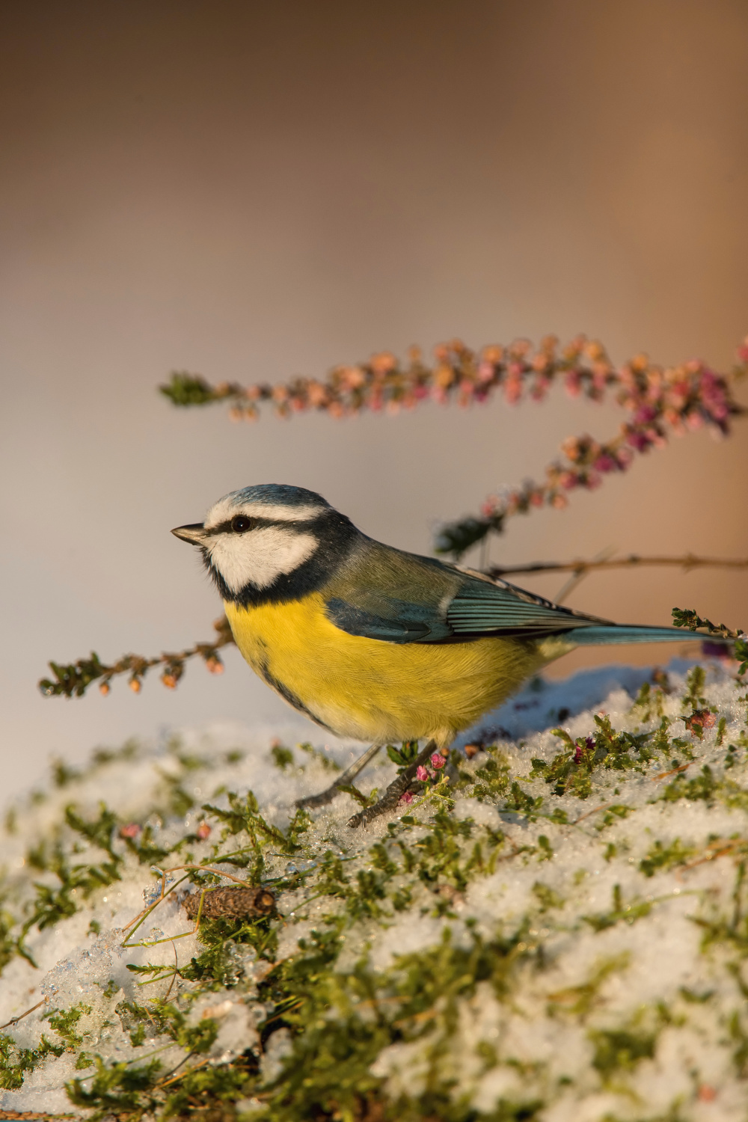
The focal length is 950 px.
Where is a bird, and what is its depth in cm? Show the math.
Location: (378, 623)
Edge pixels: (176, 533), (683, 636)
Apparent span = √((683 − 176)² + (636 − 533)²) = 517 px
Physical span ≈ 12.5 cm
Distance from the camera = focal length × physical span / apparent span = 950 × 12.5 / 517 = 23.0 cm
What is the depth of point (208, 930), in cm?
17.2
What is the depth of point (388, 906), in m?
0.16
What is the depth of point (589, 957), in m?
0.14
